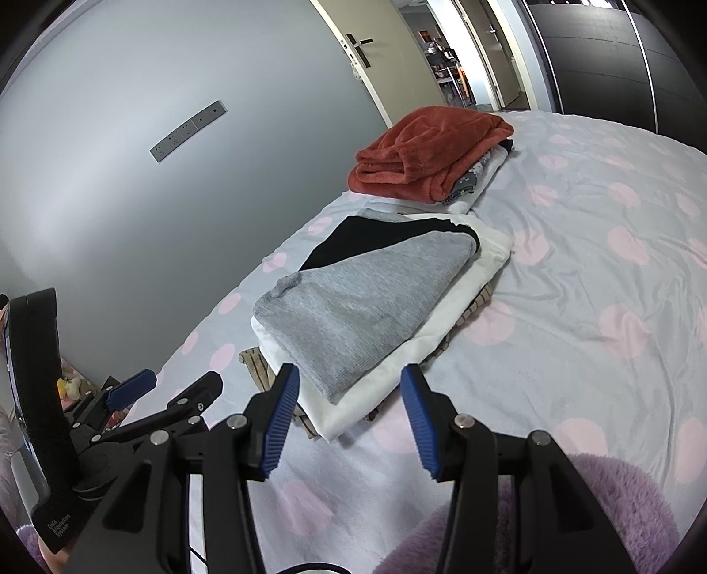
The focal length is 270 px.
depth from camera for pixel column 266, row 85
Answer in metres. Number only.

0.973

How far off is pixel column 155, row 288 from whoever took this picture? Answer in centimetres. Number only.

105.8

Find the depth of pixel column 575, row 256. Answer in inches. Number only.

10.2

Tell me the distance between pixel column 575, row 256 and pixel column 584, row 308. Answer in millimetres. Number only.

84

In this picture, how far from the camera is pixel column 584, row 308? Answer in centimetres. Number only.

21.5

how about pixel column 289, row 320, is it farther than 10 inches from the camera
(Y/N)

Y

